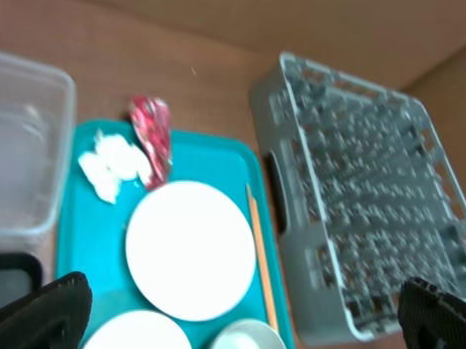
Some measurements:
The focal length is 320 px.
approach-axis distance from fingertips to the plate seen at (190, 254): 285mm.
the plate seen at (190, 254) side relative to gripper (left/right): Left.
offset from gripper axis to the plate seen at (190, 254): Left: 77mm, then down: 225mm.
